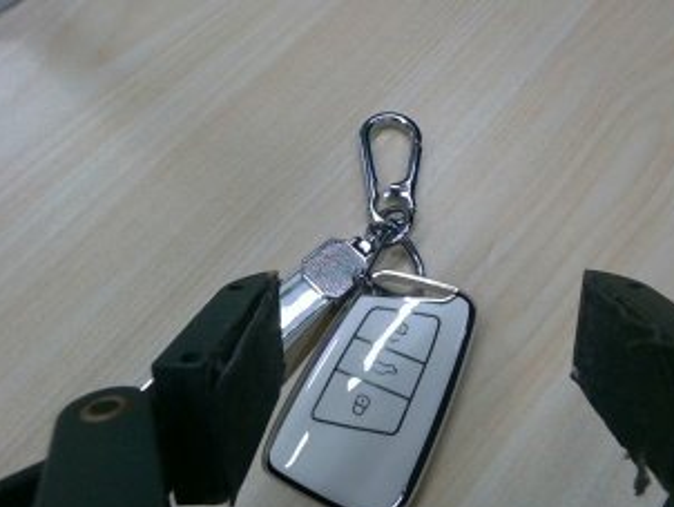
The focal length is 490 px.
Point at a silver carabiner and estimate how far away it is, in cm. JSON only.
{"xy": [391, 206], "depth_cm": 16.3}
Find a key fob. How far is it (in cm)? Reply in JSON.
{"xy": [362, 418], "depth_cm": 12.8}
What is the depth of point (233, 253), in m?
0.160
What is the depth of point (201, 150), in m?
0.173
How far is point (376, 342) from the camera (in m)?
0.135
